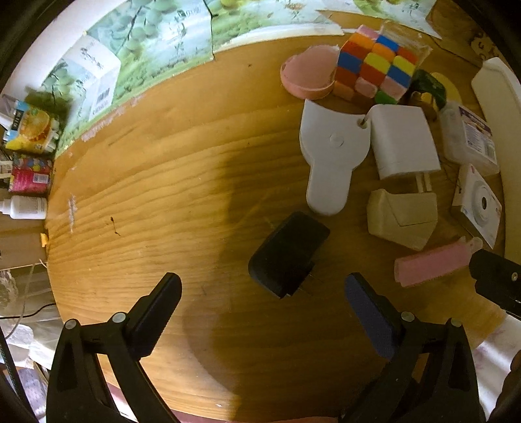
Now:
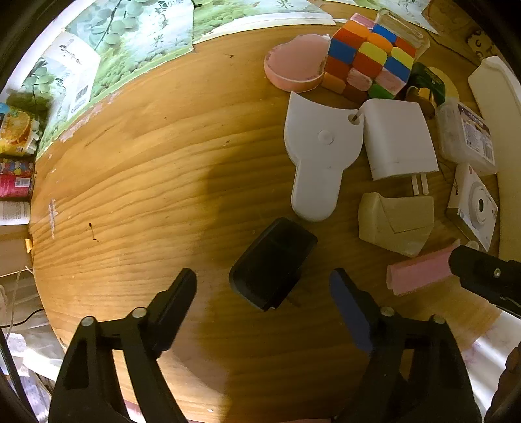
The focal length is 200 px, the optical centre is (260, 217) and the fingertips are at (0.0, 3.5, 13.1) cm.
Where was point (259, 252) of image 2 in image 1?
[276, 242]
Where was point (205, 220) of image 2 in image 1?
[227, 214]
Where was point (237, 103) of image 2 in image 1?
[256, 109]
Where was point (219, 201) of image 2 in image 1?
[240, 197]
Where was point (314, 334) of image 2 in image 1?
[325, 325]
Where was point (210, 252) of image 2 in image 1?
[230, 244]
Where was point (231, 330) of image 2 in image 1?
[247, 320]
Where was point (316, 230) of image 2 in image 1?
[329, 223]
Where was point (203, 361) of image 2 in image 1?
[217, 353]
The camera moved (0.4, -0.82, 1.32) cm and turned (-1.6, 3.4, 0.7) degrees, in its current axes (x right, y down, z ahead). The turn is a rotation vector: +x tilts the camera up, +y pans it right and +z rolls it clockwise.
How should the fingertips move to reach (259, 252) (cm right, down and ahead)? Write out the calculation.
Same point in image 1: (276, 242)
Lens distortion: small
With the camera's turn undone = (276, 242) rotated by (1.6, -3.4, -0.7) degrees = (264, 236)
Parallax in y = 236 - 252 = -16 px
Pixels from centre = 236 - 217 = 19 px
Depth = (focal length * move down - pixels from centre * move ahead) / parallax = (200 * (-0.82) - 19 * 1.32) / (-16) = (-164 - 25.08) / (-16) = -189.08 / (-16) = 11.8 cm
Right of the camera = (x - centre x) * depth / focal length = (259 - 260) * 11.8 / 200 = -0.1 cm
Down from the camera = (y - centre y) * depth / focal length = (252 - 217) * 11.8 / 200 = 2.1 cm
From the fingertips = (right, down, depth) - fingertips = (-0.1, 2.1, 11.8) - (0.0, 3.5, 13.1) = (-0.1, -1.4, -1.3) cm
If I closed now, would that point be between the fingertips? maybe
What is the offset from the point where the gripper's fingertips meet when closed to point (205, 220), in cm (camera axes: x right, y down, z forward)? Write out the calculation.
Same point in image 1: (227, 214)
Lens distortion: small
With the camera's turn undone = (227, 214) rotated by (1.6, -3.4, -0.7) degrees = (215, 209)
Parallax in y = 209 - 220 = -11 px
Pixels from centre = 209 - 217 = -8 px
Depth = (focal length * move down - pixels from centre * move ahead) / parallax = (200 * (-0.82) - (-8) * 1.32) / (-11) = (-164 - (-10.56)) / (-11) = -153.44 / (-11) = 13.9 cm
Right of the camera = (x - centre x) * depth / focal length = (205 - 260) * 13.9 / 200 = -3.8 cm
Down from the camera = (y - centre y) * depth / focal length = (220 - 217) * 13.9 / 200 = 0.2 cm
From the fingertips = (right, down, depth) - fingertips = (-3.8, 0.2, 13.9) - (0.0, 3.5, 13.1) = (-3.8, -3.3, 0.8) cm
If I closed now, would that point be between the fingertips? no
